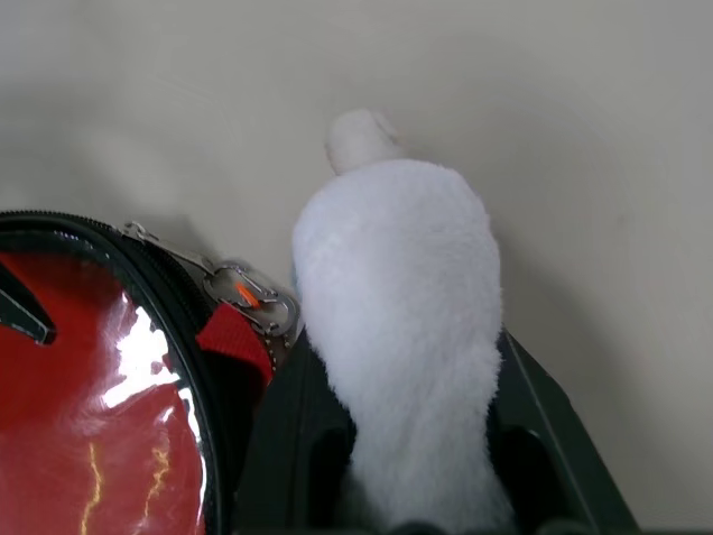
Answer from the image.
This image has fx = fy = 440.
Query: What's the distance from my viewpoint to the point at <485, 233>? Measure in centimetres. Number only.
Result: 7.4
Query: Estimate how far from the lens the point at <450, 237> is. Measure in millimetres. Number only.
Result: 68
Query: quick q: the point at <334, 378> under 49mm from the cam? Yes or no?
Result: no
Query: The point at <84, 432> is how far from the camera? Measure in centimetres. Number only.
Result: 13.3
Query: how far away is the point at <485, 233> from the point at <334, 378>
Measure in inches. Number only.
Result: 1.4
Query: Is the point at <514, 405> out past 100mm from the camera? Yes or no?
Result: no
